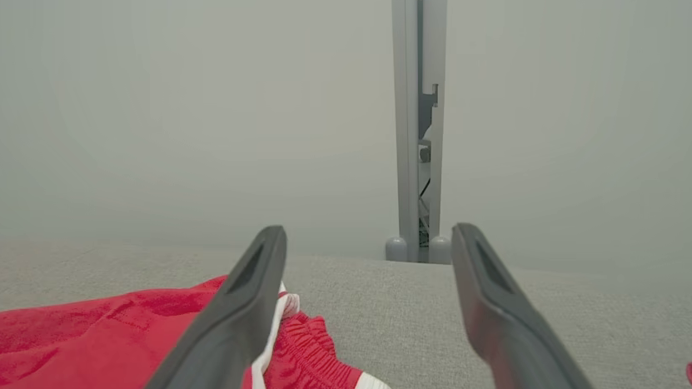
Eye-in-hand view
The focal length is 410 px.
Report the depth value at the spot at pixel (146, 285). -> Approximately 40.7 cm.
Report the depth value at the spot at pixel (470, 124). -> Approximately 61.7 cm.
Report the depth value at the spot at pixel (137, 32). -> Approximately 66.4 cm.
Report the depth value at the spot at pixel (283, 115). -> Approximately 66.7 cm.
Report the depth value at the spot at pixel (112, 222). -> Approximately 81.0 cm.
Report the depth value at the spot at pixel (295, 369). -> Approximately 25.1 cm.
